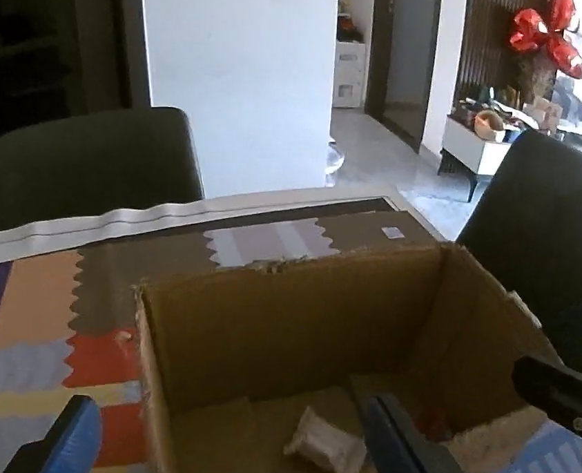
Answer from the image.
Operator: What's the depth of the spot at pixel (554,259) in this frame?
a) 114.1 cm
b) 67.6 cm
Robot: b
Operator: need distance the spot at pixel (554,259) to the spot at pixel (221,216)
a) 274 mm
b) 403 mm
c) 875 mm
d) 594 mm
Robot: d
